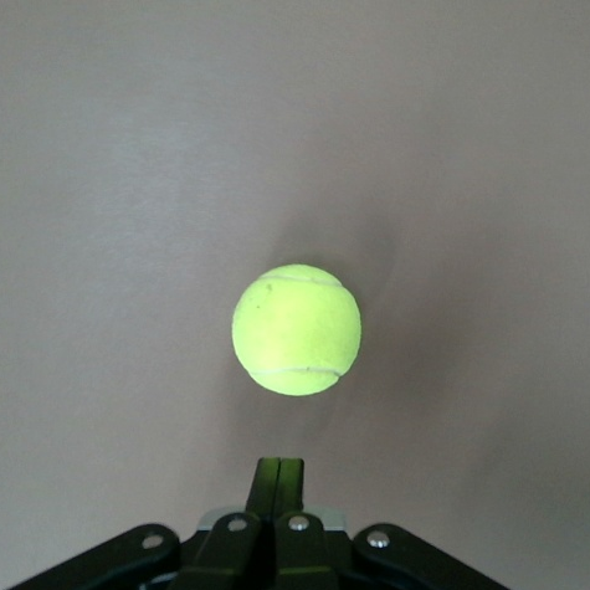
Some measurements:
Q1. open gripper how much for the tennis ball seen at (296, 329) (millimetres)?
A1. 64mm

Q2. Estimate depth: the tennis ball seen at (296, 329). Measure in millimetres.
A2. 227mm

